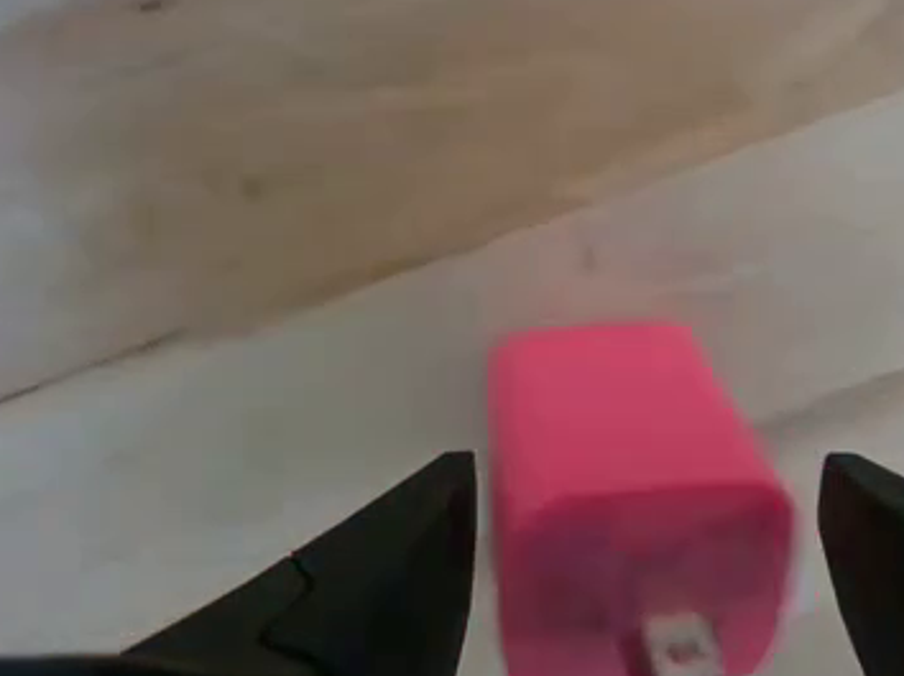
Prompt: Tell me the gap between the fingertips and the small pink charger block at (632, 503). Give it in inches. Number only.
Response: 1.0

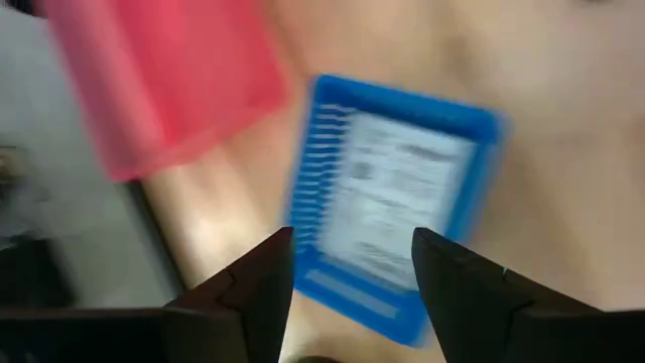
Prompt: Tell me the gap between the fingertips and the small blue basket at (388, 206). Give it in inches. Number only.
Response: 4.6

